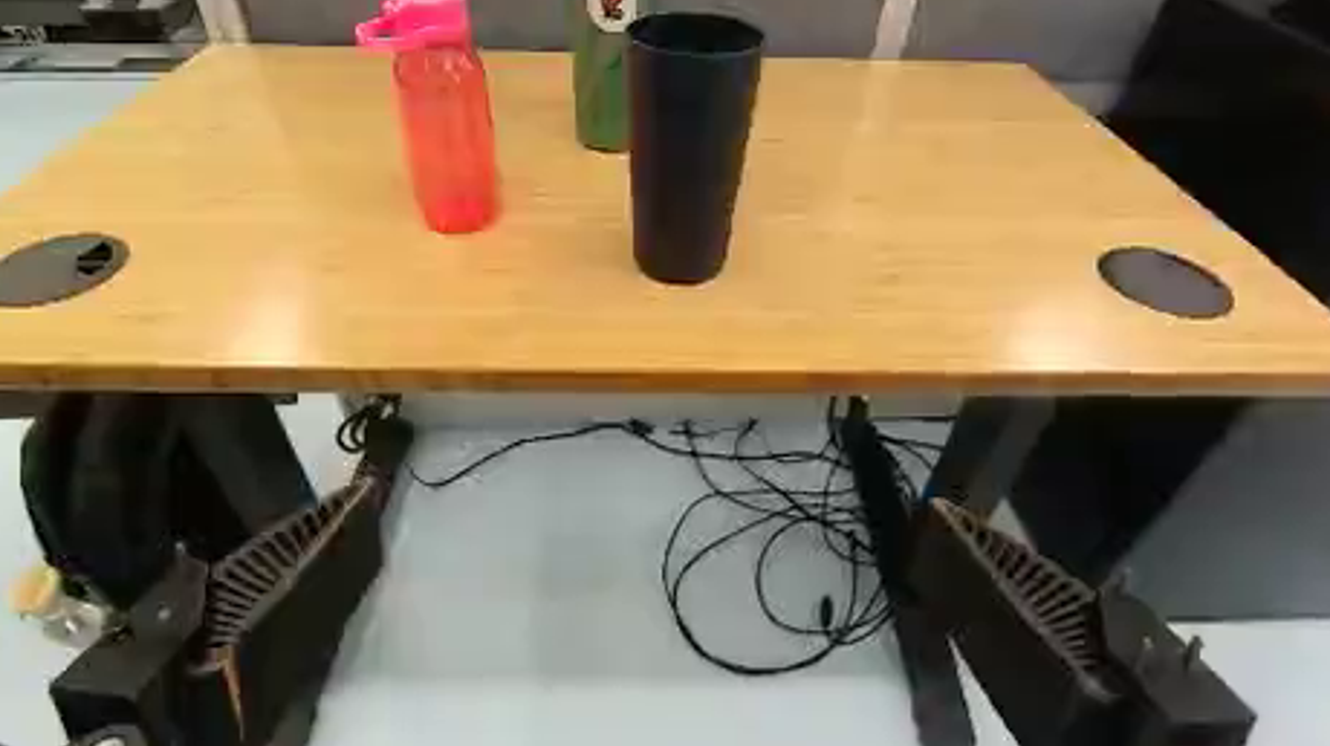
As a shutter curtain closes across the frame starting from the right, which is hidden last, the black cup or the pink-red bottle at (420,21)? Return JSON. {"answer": "the pink-red bottle"}
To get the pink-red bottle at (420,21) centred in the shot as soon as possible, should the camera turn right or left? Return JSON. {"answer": "left"}
